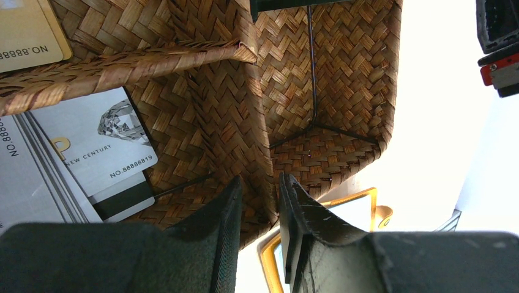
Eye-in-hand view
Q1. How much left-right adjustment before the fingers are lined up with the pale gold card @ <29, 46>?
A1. 10.5 cm to the left.

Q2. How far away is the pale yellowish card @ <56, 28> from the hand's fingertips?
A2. Around 12.4 cm.

